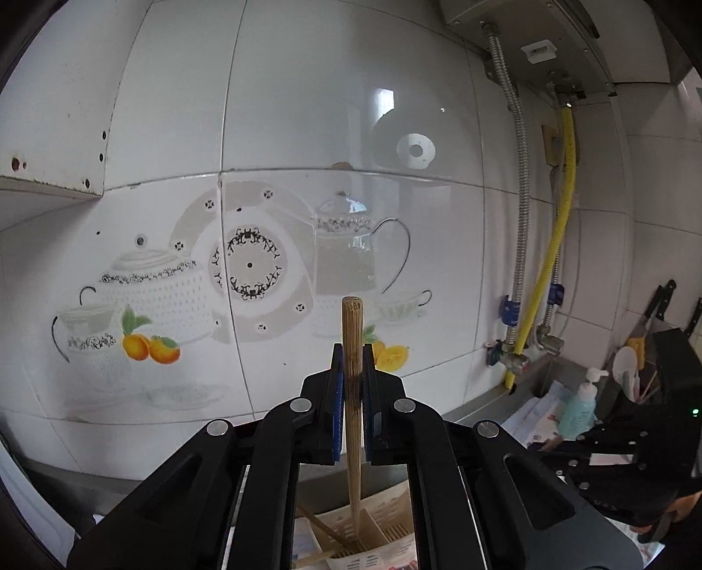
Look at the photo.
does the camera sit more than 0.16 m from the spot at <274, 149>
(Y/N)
Y

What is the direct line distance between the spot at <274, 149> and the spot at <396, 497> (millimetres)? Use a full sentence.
The Euclidean distance from the spot at <274, 149> to the spot at <396, 497> measures 397 mm.

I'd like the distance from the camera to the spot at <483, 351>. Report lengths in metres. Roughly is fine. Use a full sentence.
From the lens, the spot at <483, 351> is about 0.40 m away.

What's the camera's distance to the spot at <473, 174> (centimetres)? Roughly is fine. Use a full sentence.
From the viewpoint of this photo, the spot at <473, 174> is 32 cm away.

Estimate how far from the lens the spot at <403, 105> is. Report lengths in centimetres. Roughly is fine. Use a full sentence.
The camera is separated from the spot at <403, 105> by 26 cm.

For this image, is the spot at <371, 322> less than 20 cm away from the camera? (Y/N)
N

